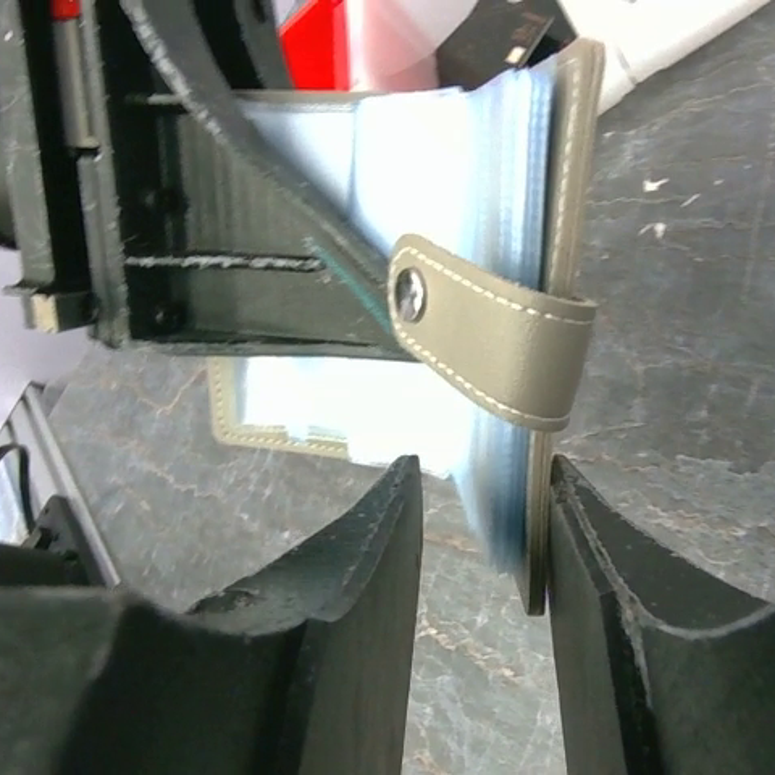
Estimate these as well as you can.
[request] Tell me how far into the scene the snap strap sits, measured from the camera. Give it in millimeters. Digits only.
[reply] 111
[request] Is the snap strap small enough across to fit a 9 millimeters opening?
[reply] no
